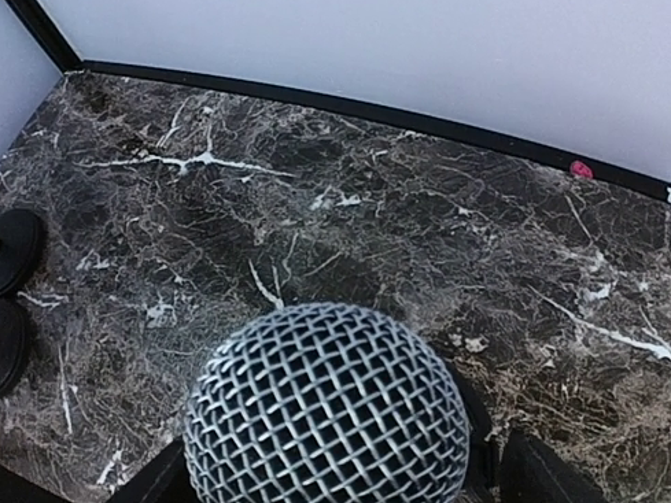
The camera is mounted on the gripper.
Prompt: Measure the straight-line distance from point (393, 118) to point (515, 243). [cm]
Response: 17.2

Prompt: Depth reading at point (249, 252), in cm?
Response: 39.6

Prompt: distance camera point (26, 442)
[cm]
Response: 36.0

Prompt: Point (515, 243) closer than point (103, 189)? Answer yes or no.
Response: Yes.

